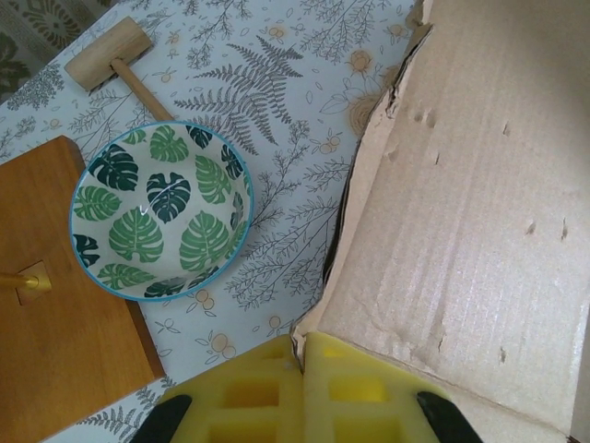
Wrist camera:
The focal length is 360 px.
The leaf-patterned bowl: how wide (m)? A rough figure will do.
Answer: 0.12 meters.
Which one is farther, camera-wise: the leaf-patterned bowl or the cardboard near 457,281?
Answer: The leaf-patterned bowl.
